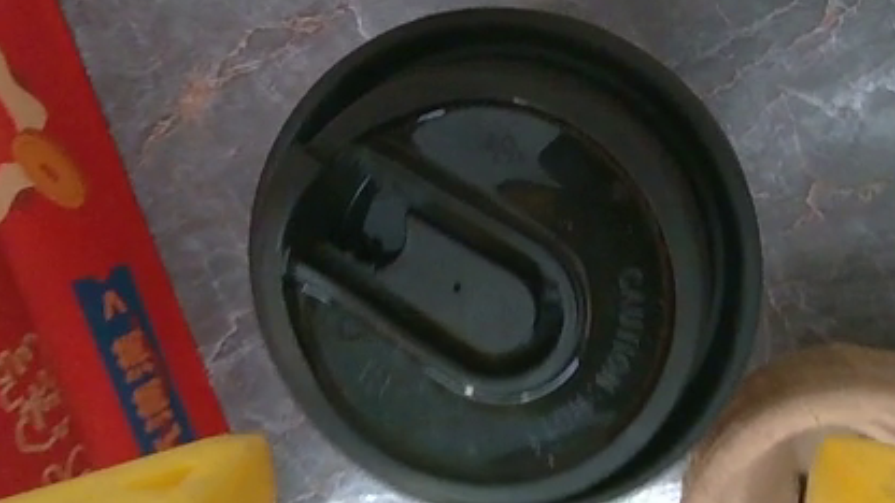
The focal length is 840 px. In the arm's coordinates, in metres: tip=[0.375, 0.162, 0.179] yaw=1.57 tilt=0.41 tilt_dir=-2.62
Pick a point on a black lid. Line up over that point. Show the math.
Black lid: at (504, 252)
Where the gripper would land: (594, 365)
Gap right in the image ≈ -0.014 m
Gap up in the image ≈ 0.017 m
Image right, in the arm's axes = (cos(yaw), sin(yaw)) = (cos(1.57), sin(1.57)) = (0.001, 1.000)
Image up, in the arm's axes = (-sin(yaw), cos(yaw)) = (-1.000, 0.001)
Move = gap right × image right + gap up × image up = -0.014 × (0.001, 1.000) + 0.017 × (-1.000, 0.001) = (-0.017, -0.014) m
Goal = tip + move = (0.375, 0.162) + (-0.017, -0.014) = (0.358, 0.148) m
Distance to move = √((-0.017)² + (-0.014)²) = 0.022 m
Lined up before moving (within 0.02 m)? 0.022 ≥ 0.02, so no
